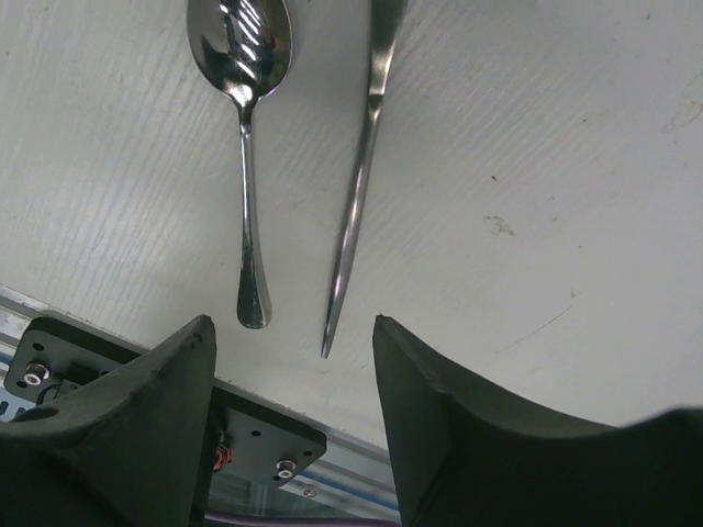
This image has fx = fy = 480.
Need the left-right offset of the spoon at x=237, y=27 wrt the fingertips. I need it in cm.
1.9 cm left
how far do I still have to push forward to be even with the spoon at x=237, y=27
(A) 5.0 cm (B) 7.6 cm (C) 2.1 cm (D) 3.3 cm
(B)
